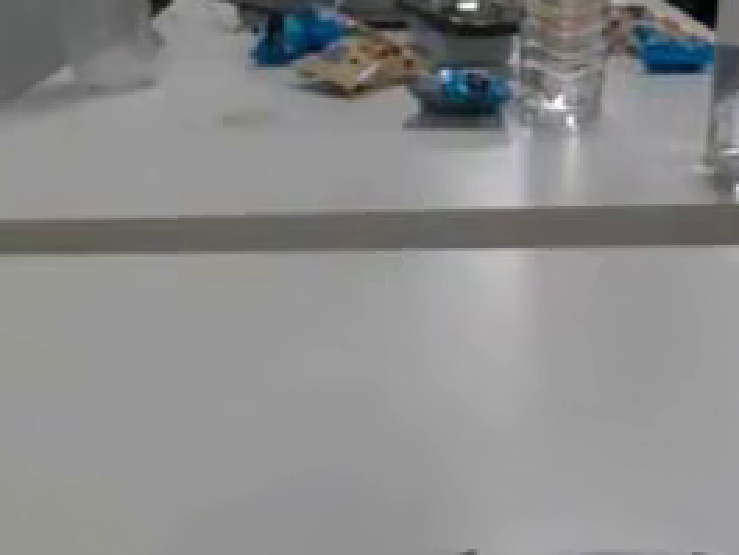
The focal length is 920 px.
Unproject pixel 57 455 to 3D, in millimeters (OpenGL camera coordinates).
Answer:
(-91, -54, -291)

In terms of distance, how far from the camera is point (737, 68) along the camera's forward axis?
473 mm

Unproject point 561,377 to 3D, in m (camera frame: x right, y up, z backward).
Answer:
(0.066, -0.034, -0.309)

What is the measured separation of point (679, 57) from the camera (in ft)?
2.437

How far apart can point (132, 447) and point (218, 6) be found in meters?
0.837

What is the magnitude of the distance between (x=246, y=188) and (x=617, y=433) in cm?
28.6

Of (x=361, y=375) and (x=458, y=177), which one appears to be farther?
(x=458, y=177)

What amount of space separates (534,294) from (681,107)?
322 mm

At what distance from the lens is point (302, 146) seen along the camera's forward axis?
0.576m

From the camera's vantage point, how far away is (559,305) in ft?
1.180

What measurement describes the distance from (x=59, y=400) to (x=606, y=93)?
47.9cm

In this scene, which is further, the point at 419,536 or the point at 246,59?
the point at 246,59

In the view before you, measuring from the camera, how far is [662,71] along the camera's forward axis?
74.6cm

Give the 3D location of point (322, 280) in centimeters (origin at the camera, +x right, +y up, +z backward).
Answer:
(-1.8, -0.2, -39.2)

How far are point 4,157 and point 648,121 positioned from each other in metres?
0.390

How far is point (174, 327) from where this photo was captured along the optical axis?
363 mm

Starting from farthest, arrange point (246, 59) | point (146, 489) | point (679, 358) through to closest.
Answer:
point (246, 59) > point (679, 358) > point (146, 489)

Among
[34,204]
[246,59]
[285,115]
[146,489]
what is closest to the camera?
[146,489]

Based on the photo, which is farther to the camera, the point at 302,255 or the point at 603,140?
the point at 603,140

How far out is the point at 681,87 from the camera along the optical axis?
673mm

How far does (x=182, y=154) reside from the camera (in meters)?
0.573

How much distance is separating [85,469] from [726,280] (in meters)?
0.253

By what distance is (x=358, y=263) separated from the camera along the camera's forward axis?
40.8 cm
